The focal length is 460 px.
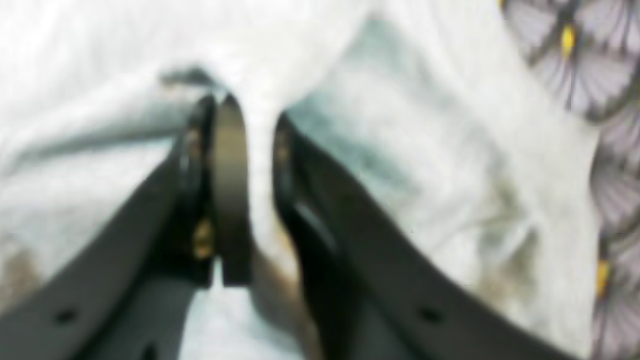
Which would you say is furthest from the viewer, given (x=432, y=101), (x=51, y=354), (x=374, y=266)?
(x=432, y=101)

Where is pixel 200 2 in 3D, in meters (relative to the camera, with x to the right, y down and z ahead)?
(-0.048, -0.072, 0.176)

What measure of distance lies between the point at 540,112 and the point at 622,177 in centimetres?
3.6

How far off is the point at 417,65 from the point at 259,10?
0.212 feet

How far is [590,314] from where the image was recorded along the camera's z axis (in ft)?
0.56

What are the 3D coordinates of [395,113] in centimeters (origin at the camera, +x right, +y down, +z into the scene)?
(2.4, -2.2, 15.7)

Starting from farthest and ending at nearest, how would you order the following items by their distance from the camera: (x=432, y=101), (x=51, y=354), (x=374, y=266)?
(x=432, y=101) → (x=374, y=266) → (x=51, y=354)

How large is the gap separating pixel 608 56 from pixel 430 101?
6.6 cm

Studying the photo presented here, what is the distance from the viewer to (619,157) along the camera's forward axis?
0.571 ft

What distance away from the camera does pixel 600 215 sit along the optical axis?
0.17 m

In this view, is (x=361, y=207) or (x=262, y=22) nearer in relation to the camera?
(x=361, y=207)

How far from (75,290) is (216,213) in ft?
0.12

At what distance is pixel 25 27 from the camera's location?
0.18m

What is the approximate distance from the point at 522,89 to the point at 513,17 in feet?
0.09

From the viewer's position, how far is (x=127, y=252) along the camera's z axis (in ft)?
0.23

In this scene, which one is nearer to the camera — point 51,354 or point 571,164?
point 51,354

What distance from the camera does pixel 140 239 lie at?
0.07 meters

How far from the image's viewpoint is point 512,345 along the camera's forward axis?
5.9cm

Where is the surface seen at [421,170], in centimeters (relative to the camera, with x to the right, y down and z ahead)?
(3.2, -0.3, 15.5)

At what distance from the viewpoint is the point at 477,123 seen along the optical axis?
0.520ft

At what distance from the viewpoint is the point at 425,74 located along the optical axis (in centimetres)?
15.8

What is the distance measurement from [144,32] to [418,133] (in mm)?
116

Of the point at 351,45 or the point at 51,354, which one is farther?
the point at 351,45
